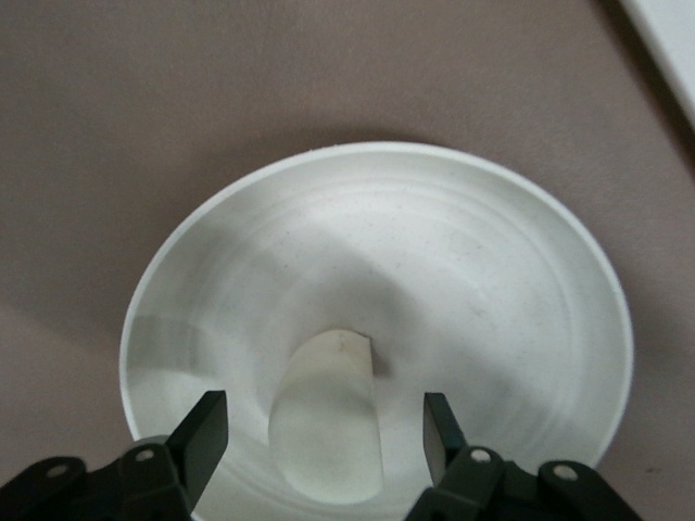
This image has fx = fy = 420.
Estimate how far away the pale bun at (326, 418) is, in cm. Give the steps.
Physical size ≈ 3.9 cm
Edges: (269, 424), (377, 413)
Size in pixels = √((377 − 269)² + (424 − 413)²) = 109 px
Distance from the camera = focal length × physical size ÷ size in pixels = 420 × 3.9 ÷ 109 = 15.0 cm
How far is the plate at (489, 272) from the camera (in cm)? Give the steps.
Physical size ≈ 18.8 cm
Edges: (123, 332), (631, 332)
Size in pixels = 631 − 123 = 508 px
Distance from the camera = focal length × physical size ÷ size in pixels = 420 × 18.8 ÷ 508 = 15.5 cm
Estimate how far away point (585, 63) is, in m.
0.149
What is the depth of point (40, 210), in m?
0.160
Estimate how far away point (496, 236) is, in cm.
15.9
